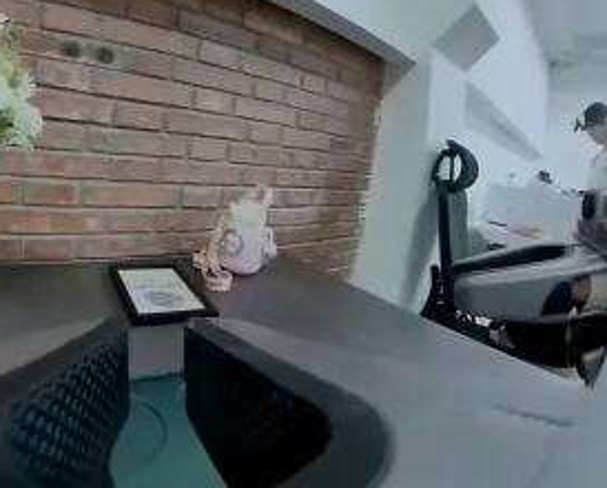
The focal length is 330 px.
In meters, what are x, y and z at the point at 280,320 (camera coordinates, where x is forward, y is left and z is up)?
(0.623, 0.037, -0.135)

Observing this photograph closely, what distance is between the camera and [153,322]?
1.636 feet

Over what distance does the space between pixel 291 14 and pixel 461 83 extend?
0.887 metres

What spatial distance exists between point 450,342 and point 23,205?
2.764 feet

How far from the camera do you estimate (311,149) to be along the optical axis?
3.417 feet

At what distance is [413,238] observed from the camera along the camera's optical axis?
130.8 centimetres

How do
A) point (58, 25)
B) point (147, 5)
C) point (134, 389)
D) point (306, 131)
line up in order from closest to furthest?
point (134, 389), point (58, 25), point (147, 5), point (306, 131)

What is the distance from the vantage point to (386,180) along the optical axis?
52.47 inches

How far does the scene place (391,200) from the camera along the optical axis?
133.4cm

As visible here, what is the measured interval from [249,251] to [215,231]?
0.097 m

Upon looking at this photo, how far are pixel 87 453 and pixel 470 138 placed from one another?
2189 mm

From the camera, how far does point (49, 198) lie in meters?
0.509

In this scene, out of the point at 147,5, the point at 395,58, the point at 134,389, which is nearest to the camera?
the point at 134,389

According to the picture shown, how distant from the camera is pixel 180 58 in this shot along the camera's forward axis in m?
0.622

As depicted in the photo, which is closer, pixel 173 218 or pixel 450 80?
pixel 173 218

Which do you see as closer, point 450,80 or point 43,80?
point 43,80

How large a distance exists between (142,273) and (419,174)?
1.005m

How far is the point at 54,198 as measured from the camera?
0.515 metres

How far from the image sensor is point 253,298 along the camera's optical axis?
2.239 feet

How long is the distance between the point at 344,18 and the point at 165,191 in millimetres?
658

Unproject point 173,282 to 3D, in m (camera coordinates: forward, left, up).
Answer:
(0.633, 0.243, -0.083)

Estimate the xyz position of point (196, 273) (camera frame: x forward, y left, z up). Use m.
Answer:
(0.703, 0.220, -0.069)
